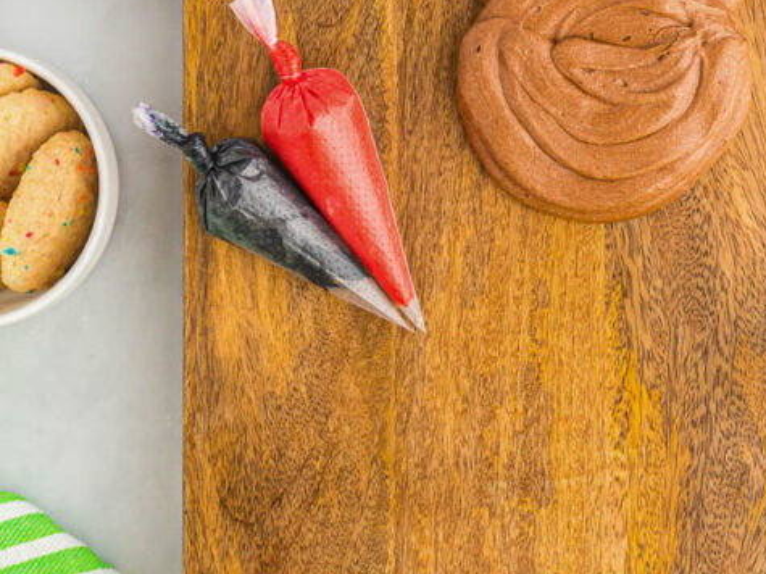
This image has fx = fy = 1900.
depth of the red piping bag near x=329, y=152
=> 67.7cm
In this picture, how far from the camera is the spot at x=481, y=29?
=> 68.4cm
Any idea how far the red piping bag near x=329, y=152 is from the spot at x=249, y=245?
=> 4.5cm
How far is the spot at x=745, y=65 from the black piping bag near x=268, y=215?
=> 17.9cm
